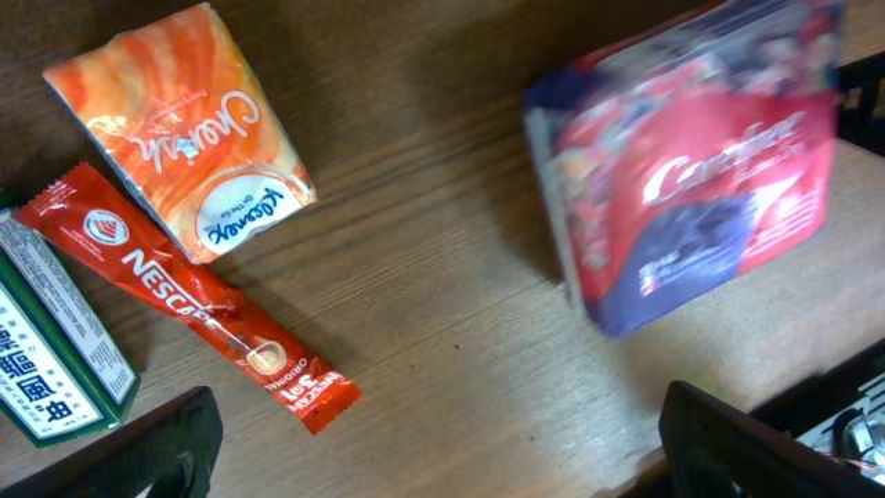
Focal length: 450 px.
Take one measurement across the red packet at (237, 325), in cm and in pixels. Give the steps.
Real span: about 15.4 cm
Opposite edges: (48, 188), (348, 406)
Span in the image = sqrt((348 - 48)^2 + (406 - 188)^2) = 371 px
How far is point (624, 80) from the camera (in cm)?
16.8
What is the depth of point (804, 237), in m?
0.230
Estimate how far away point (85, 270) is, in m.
0.178
